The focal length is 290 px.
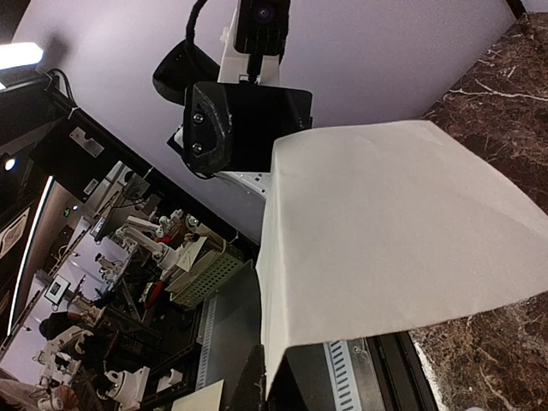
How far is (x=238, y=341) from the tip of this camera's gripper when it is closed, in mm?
552

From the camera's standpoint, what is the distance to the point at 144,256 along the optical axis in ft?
11.595

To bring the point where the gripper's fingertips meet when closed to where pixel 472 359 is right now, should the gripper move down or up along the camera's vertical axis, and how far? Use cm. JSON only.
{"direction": "down", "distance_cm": 11.1}

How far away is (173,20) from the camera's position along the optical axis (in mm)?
518

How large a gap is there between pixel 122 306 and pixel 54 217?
9.581 feet

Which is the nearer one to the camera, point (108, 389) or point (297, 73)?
point (297, 73)

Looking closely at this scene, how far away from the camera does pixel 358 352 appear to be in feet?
1.164

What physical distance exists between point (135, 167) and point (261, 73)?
1.828 ft

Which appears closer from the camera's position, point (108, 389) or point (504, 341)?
point (504, 341)

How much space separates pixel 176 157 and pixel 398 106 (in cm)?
53.5

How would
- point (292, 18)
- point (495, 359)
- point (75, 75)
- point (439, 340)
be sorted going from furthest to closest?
point (75, 75) → point (292, 18) → point (439, 340) → point (495, 359)

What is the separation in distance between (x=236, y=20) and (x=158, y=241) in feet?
4.050

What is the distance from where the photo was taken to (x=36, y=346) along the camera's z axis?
2089 mm

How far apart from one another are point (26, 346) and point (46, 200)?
2.902 meters

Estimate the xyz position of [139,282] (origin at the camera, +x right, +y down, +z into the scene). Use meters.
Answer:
(-1.567, 0.958, 3.343)

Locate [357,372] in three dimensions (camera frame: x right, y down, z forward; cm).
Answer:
(12.1, 22.0, 33.2)

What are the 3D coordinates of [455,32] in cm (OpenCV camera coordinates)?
(44.9, -41.1, 51.4)

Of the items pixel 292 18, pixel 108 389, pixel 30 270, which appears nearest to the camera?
pixel 292 18

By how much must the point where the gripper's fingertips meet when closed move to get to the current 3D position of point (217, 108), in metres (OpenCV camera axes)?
(-0.029, -0.110, 0.072)

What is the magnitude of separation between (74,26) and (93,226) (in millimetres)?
3707

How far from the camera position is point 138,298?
3.206m

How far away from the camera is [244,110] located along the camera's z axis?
8.20 inches

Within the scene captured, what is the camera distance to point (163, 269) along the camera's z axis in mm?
1240

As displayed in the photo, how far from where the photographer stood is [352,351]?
363 millimetres

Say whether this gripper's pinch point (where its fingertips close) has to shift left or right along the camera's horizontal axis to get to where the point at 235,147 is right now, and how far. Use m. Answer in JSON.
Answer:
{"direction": "left", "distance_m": 0.023}

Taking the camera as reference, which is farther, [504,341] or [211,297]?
[211,297]

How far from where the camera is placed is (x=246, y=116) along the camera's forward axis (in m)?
0.210
